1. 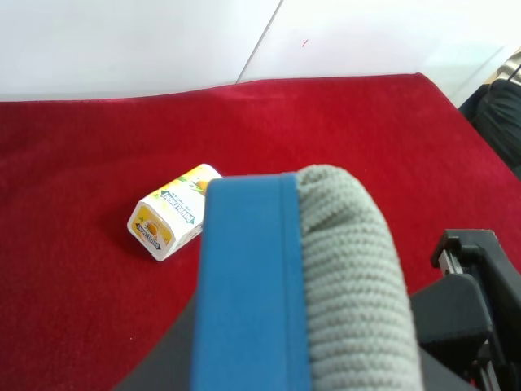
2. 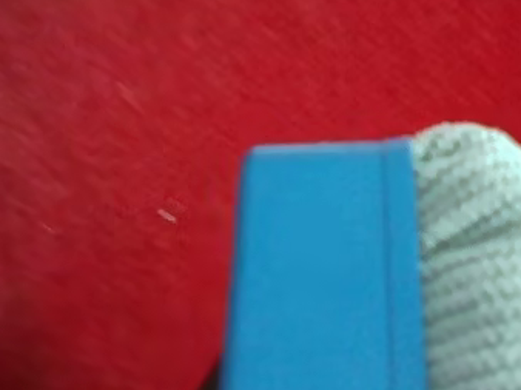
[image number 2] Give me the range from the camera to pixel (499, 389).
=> 7.2 cm
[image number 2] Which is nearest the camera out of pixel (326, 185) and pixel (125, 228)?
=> pixel (326, 185)
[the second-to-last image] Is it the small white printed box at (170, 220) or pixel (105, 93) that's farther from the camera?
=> pixel (105, 93)
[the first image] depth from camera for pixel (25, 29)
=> 38.0 cm
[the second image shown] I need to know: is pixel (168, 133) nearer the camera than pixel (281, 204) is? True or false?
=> false
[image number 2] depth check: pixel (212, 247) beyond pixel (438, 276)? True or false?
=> true
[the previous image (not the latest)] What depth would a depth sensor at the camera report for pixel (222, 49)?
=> 52.1 cm
